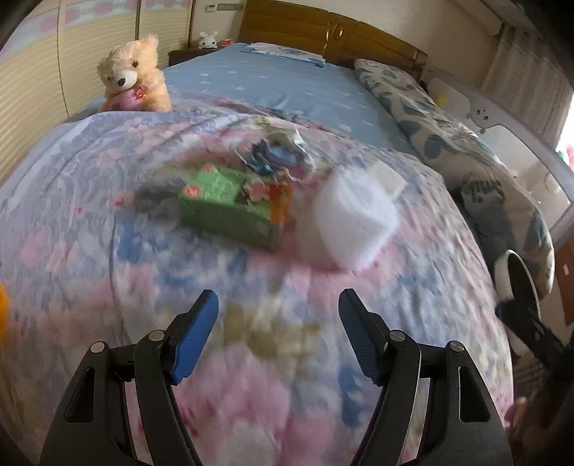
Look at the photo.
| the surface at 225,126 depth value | 29.1 centimeters |
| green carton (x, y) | 229,208 |
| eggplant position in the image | Not in view |
